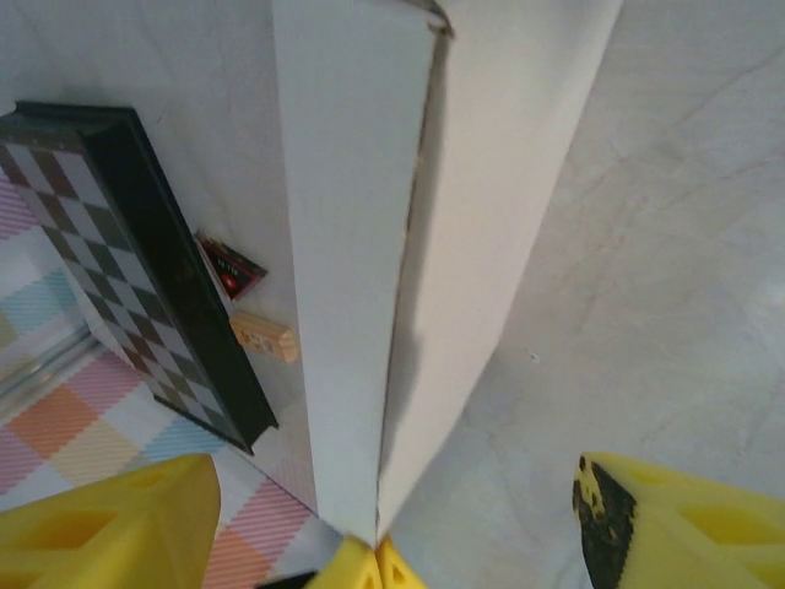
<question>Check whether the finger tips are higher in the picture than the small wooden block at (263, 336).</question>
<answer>no</answer>
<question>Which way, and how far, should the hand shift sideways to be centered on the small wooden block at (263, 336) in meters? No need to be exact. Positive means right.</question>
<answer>-0.10</answer>
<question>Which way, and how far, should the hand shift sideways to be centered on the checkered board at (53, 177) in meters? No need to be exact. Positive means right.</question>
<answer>-0.26</answer>
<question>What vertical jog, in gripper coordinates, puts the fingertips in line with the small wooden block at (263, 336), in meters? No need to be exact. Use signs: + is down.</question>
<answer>0.13</answer>
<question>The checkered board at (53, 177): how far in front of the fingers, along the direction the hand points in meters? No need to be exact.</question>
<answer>0.30</answer>
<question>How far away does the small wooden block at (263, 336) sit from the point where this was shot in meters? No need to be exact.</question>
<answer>0.39</answer>
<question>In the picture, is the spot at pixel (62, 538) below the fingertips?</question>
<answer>yes</answer>
